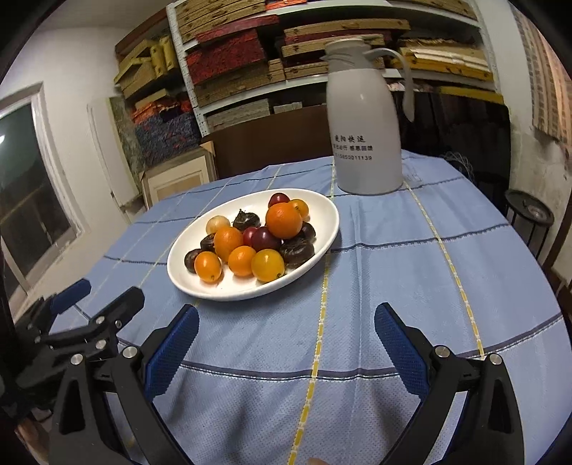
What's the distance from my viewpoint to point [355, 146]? Maybe 34.1 cm.
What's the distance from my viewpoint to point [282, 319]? Maybe 21.7 cm.
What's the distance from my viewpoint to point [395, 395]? Maybe 12.6 cm.
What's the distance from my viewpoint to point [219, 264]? Maybe 26.7 cm.
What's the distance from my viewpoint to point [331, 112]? Maybe 34.5 cm.
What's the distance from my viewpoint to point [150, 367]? Maybe 5.8 cm.
